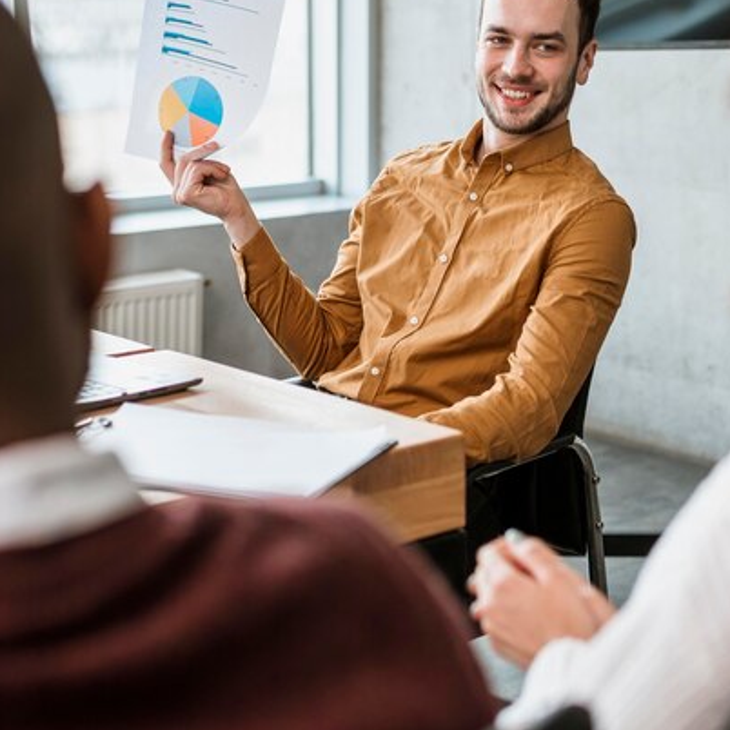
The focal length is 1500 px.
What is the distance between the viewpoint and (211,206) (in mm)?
2479

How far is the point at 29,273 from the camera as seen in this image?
2.06ft

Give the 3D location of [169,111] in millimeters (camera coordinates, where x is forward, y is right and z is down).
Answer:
(2297, -298, -387)

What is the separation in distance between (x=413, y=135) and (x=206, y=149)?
2.85 metres

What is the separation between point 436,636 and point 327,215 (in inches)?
173

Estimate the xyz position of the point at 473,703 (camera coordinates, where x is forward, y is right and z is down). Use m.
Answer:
(0.72, 0.05, 0.16)

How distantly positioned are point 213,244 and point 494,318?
94.0 inches

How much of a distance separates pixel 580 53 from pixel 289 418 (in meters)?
1.14

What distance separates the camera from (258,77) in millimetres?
2212

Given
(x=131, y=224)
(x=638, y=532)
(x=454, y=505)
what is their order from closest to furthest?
(x=454, y=505) → (x=638, y=532) → (x=131, y=224)

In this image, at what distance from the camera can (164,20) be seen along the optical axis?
2.20m

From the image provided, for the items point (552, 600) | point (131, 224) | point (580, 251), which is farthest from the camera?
point (131, 224)

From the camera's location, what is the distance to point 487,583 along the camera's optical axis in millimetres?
1223

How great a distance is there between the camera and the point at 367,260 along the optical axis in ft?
8.98

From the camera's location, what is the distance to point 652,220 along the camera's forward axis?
4.44m

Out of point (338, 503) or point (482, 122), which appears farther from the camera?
point (482, 122)

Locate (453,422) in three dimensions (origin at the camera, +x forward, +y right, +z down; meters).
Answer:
(2.25, 0.13, 0.09)

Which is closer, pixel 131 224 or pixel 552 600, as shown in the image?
pixel 552 600

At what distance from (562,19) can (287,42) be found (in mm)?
2734

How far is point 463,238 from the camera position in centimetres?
257

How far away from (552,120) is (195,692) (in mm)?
2095

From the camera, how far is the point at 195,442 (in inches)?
67.8

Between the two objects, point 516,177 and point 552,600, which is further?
point 516,177
